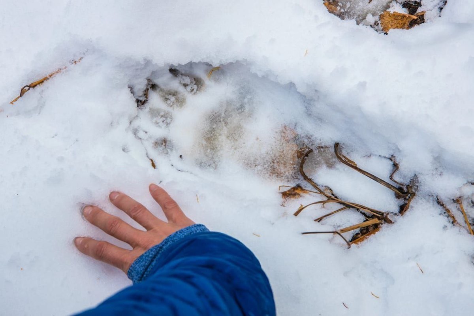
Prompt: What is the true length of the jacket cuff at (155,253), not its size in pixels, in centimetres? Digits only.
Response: 11.5

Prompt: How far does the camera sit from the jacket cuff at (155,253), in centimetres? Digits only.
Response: 57.1

